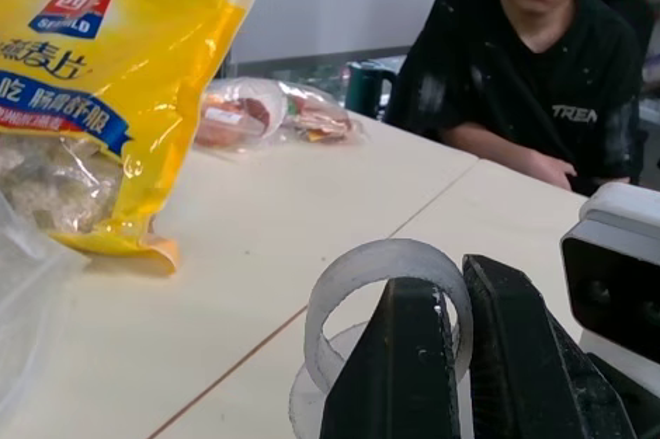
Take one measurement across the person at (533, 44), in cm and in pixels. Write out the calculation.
Real size ≈ 41.0 cm
Edges: (414, 42), (639, 46)
Size in pixels = √((639 − 414)² + (46 − 42)²) = 225 px
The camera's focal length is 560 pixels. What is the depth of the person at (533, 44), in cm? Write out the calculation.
Distance = focal length × real size / size in pixels = 560 × 41.0 / 225 = 102.0 cm
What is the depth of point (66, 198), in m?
0.380
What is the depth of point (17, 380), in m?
0.308
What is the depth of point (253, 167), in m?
0.599
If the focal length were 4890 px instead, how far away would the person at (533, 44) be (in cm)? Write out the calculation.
Distance = focal length × real size / size in pixels = 4890 × 41.0 / 225 = 891.1 cm
